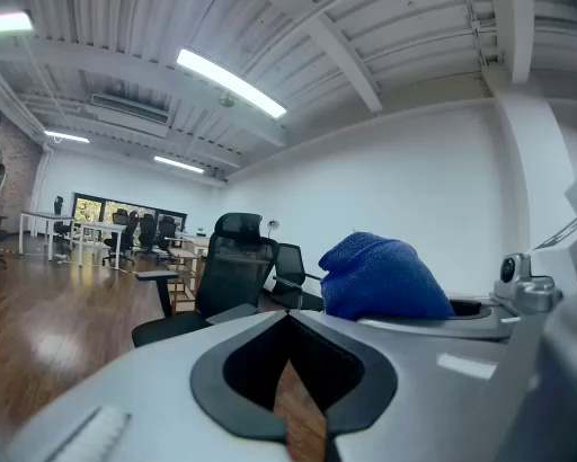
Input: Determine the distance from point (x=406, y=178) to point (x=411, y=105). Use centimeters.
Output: 88.2
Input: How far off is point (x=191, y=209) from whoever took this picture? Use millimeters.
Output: 4932
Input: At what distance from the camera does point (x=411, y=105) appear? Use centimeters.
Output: 139.5
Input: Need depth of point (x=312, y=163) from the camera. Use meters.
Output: 2.476
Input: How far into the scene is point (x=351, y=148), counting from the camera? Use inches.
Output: 79.8
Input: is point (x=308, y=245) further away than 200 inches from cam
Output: no
